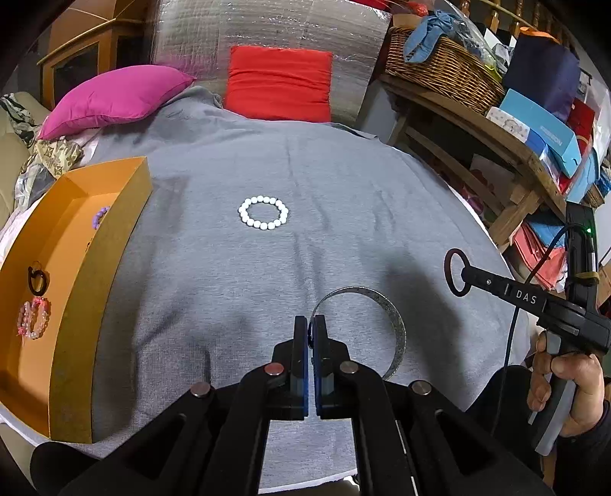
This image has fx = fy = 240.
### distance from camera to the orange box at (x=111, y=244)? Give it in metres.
0.196 m

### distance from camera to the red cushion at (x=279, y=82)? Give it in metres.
0.668 m

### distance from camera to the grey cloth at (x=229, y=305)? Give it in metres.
0.218 m

